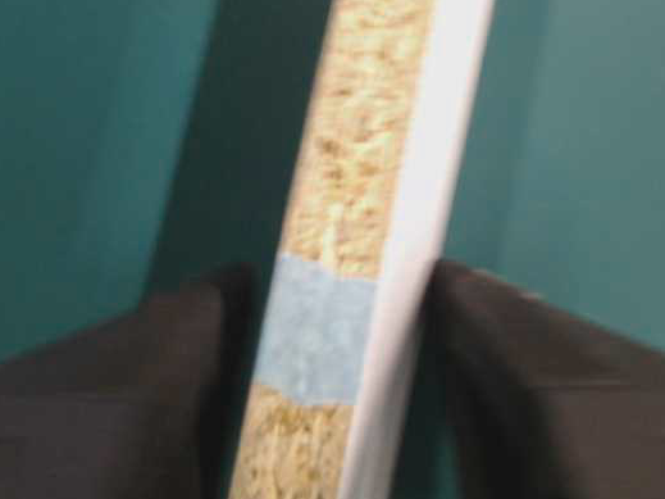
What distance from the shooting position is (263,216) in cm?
13.6

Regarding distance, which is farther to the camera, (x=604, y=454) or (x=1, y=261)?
(x=1, y=261)

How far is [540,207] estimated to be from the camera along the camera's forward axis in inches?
5.08

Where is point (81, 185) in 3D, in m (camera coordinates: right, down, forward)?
(-0.045, -0.011, 0.144)

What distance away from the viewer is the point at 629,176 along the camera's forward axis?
0.417 ft

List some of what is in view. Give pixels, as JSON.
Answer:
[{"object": "speckled board", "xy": [355, 209]}]

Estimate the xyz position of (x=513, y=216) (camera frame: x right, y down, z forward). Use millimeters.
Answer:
(28, -5, 130)

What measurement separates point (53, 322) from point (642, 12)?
0.111 metres

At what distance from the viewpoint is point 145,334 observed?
0.095m

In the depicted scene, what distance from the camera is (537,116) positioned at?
0.131 metres

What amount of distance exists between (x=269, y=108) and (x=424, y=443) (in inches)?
2.45

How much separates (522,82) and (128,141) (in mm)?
68

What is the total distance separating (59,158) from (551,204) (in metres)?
0.086

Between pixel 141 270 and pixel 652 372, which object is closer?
pixel 652 372

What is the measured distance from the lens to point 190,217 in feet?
0.455

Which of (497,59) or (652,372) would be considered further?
(497,59)

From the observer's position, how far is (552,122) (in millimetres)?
131

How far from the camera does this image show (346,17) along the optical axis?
0.116m
